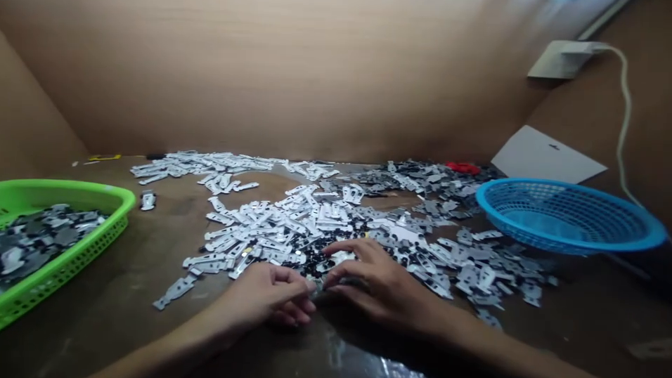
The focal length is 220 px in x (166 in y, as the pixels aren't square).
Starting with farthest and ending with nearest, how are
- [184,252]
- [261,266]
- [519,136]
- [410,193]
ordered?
[519,136] > [410,193] > [184,252] > [261,266]

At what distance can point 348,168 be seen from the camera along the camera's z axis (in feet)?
2.134

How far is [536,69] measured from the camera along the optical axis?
1.648 ft

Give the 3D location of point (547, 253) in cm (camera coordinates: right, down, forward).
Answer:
(37.0, 14.7, 46.9)

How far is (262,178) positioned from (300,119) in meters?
0.237

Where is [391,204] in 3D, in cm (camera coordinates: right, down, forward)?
(12.2, 4.3, 53.0)

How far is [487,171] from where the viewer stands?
72.1 centimetres

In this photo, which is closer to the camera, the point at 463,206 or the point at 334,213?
the point at 334,213

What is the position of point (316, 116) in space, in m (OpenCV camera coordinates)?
(-0.053, -0.262, 0.569)

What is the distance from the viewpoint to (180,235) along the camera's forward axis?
0.371 metres

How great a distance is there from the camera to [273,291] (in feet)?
0.810

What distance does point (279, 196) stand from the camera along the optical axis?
501mm

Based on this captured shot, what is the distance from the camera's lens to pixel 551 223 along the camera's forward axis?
1.735 ft

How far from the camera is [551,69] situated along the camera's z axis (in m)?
0.501

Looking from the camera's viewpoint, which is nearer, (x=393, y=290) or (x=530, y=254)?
(x=393, y=290)

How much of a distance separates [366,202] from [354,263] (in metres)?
0.253

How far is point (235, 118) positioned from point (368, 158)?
0.416m

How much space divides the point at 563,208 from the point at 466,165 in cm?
22.6

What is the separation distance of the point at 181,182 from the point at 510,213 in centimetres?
75.4

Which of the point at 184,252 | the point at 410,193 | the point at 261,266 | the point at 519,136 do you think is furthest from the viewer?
the point at 519,136

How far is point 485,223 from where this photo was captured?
537 mm

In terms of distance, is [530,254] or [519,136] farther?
[519,136]

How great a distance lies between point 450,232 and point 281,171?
423 millimetres
